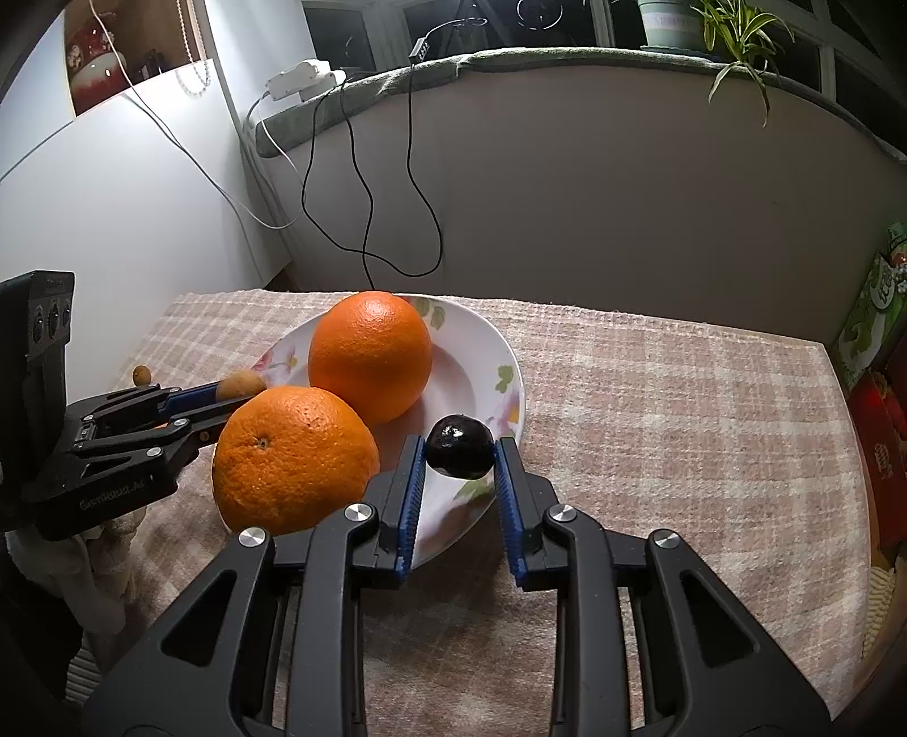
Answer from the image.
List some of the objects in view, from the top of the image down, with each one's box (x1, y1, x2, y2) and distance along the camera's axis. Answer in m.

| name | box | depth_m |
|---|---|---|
| white power strip | [265, 60, 346, 101] | 0.406 |
| orange fruit | [308, 291, 432, 425] | 0.151 |
| white floral plate | [252, 294, 525, 567] | 0.183 |
| orange fruit | [212, 386, 379, 535] | 0.105 |

